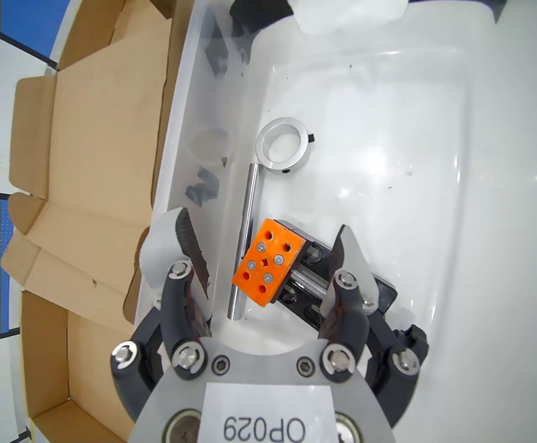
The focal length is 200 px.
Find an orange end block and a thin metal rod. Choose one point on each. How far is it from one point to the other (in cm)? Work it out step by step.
Orange end block: at (260, 282), depth ~ 15.0 cm
Thin metal rod: at (237, 297), depth ~ 18.5 cm
Difference across the image ~ 3.2 cm
Depth difference = 18.5 - 15.0 = 3.5 cm
Total distance = sqrt(difference across the image**2 + depth difference**2) = sqrt(3.2**2 + 3.5**2) = 4.7 cm
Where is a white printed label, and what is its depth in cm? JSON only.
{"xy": [237, 413], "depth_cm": 5.0}
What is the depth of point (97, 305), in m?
0.194
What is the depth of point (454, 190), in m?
0.140
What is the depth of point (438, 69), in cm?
14.8
